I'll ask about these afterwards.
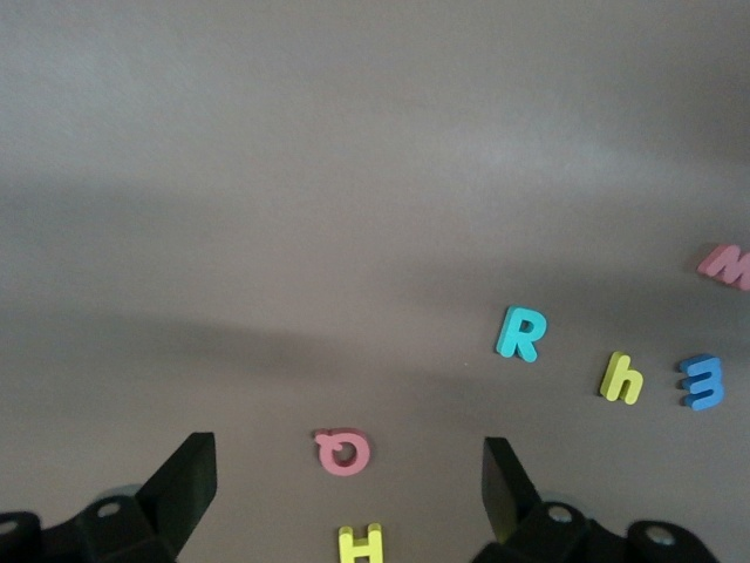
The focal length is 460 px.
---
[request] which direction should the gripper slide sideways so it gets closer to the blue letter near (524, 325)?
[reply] right
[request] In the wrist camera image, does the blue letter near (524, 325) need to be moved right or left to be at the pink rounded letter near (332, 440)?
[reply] left
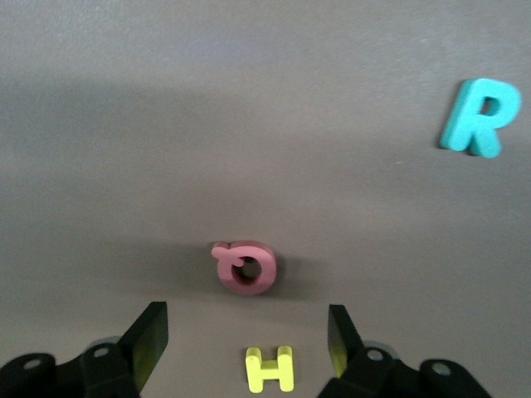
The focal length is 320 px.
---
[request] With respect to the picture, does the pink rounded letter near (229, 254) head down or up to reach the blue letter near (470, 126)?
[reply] up
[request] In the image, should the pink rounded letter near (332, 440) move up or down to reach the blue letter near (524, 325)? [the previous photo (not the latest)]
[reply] up
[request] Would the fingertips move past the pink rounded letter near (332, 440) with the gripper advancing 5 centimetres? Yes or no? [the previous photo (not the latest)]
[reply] No
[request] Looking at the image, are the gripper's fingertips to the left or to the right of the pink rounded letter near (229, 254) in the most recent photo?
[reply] right
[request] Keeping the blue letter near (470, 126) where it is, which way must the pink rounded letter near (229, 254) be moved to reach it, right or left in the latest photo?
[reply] right
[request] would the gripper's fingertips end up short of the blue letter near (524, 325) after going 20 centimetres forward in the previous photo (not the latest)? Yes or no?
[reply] No
